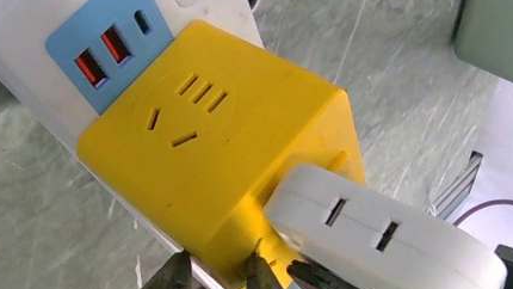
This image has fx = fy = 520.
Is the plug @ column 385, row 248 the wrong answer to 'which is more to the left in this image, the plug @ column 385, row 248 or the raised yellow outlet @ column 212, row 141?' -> Yes
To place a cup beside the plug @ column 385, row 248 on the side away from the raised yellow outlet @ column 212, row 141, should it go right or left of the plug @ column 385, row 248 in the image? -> Right
